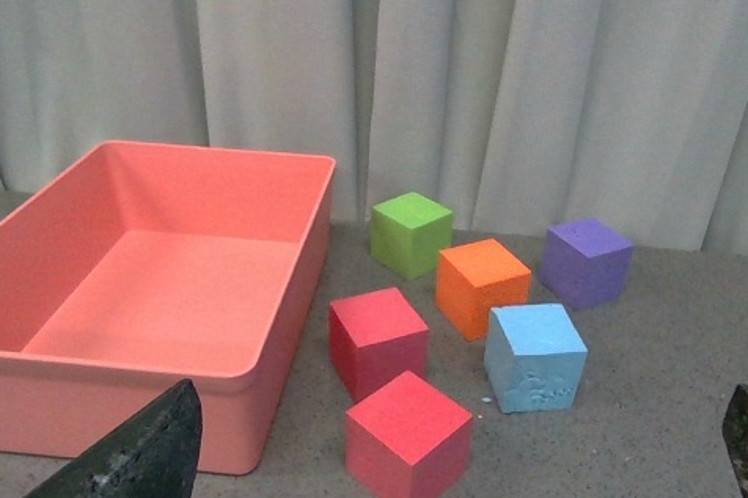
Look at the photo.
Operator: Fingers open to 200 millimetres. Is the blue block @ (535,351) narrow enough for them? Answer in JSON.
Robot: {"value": true}
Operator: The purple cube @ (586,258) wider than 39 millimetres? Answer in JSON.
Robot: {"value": true}
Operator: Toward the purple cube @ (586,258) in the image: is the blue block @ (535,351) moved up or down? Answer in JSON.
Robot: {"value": "up"}
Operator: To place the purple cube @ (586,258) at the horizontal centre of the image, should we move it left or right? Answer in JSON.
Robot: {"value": "left"}
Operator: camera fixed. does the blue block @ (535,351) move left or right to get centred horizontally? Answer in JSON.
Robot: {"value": "left"}
